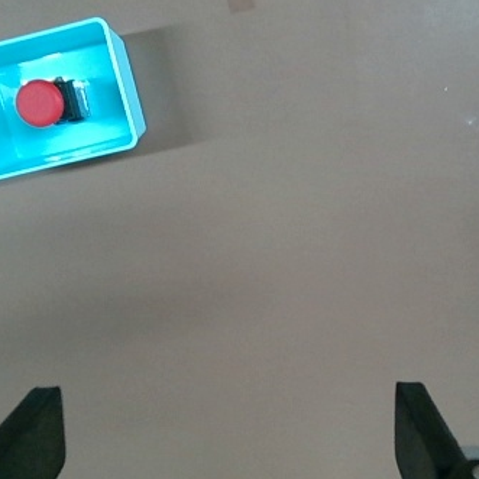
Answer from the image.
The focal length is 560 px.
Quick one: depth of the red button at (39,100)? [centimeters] Roughly 45.1 cm.
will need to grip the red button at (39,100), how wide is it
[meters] Roughly 0.038 m.
